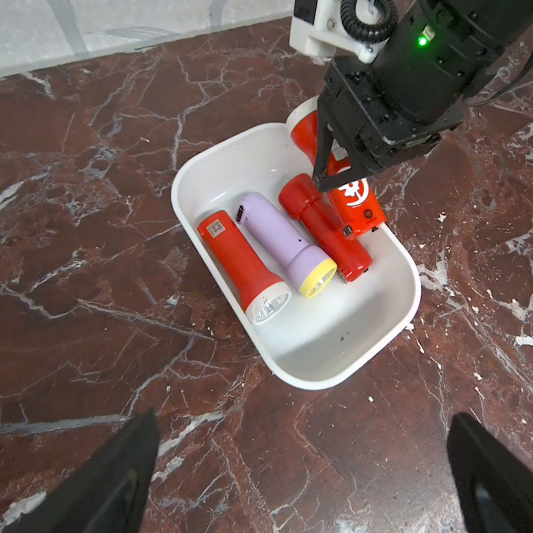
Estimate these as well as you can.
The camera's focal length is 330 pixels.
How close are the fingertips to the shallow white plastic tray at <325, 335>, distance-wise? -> Roughly 25.3 cm.
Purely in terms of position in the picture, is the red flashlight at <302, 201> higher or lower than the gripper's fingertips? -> Higher.
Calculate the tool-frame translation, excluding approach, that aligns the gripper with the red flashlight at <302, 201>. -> 0.1 cm right, 3.9 cm down.
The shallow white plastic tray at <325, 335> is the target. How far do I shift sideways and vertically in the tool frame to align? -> 2.5 cm right, 14.8 cm down.
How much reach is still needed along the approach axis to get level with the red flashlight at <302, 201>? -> Roughly 28.0 cm.
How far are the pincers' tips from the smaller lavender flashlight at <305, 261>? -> Roughly 23.6 cm.
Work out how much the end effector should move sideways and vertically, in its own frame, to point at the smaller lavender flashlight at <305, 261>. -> 0.4 cm right, 7.7 cm down.
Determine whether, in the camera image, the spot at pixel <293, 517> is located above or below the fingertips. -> Below.
